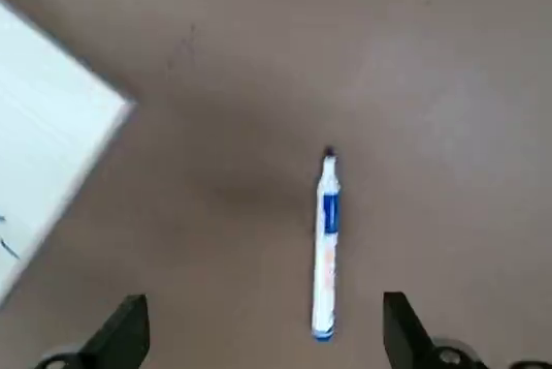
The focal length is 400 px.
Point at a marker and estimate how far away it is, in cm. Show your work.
Pixel: (324, 246)
Edges: (322, 340), (329, 148)
Apparent span = √((329 − 322)² + (340 − 148)²) = 192 px
True span ≈ 13.4 cm
Depth = focal length × true span / apparent span = 400 × 13.4 / 192 = 27.9 cm
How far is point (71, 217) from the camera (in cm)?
29.9
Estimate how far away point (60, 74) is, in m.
0.28
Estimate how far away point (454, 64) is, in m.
0.26
